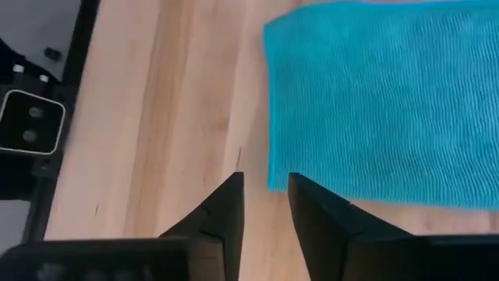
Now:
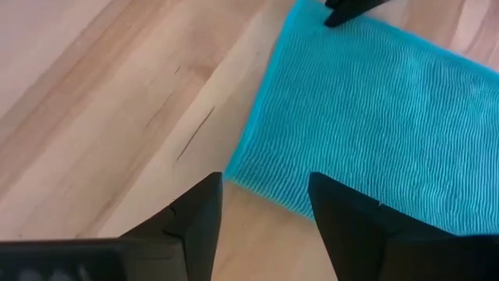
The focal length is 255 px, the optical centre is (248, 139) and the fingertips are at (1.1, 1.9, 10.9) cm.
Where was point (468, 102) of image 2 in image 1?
[460, 39]
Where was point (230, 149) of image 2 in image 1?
[265, 170]
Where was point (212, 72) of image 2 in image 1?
[228, 122]
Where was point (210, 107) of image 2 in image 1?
[238, 149]
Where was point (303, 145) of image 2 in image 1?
[315, 145]
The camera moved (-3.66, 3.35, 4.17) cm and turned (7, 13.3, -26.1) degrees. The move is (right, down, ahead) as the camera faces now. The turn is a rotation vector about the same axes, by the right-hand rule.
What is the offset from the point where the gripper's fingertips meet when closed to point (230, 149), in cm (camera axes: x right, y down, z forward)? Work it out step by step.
Same point in image 1: (265, 170)
Lens distortion: small
Without the rotation = (265, 170) rotated by (-7, -13.3, 26.1) degrees = (184, 193)
Shift in x = 184 - 230 = -46 px
Pixels from centre = 184 - 248 = -64 px
Depth = (focal length · move right - pixels from centre · move ahead) / shift = (255 · (-3.66) - (-64) · 4.17) / (-46) = (-933.3 - (-266.88)) / (-46) = -666.42 / (-46) = 14.5 cm
Right of the camera = (x - centre x) · depth / focal length = (230 - 248) · 14.5 / 255 = -1.0 cm
Down from the camera = (y - centre y) · depth / focal length = (149 - 139) · 14.5 / 255 = 0.6 cm
Offset = (right, down, depth) - fingertips = (-1.0, 0.6, 14.5) - (1.1, 1.9, 10.9) = (-2.1, -1.3, 3.6) cm
Is that point where the fingertips would close? no
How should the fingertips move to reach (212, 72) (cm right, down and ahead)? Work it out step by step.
Same point in image 1: (228, 122)
Lens distortion: small
Without the rotation = (228, 122) rotated by (-7, -13.3, 26.1) degrees = (171, 131)
Shift in y = 131 - 72 = 59 px
Pixels from centre = 131 - 139 = -8 px
Depth = (focal length · move down - pixels from centre · move ahead) / shift = (255 · 3.35 - (-8) · 4.17) / 59 = (854.25 - (-33.36)) / 59 = 887.61 / 59 = 15.0 cm
Right of the camera = (x - centre x) · depth / focal length = (212 - 248) · 15.0 / 255 = -2.1 cm
Down from the camera = (y - centre y) · depth / focal length = (72 - 139) · 15.0 / 255 = -3.9 cm
Offset = (right, down, depth) - fingertips = (-2.1, -3.9, 15.0) - (1.1, 1.9, 10.9) = (-3.2, -5.8, 4.1) cm
Is that point where the fingertips would close? no
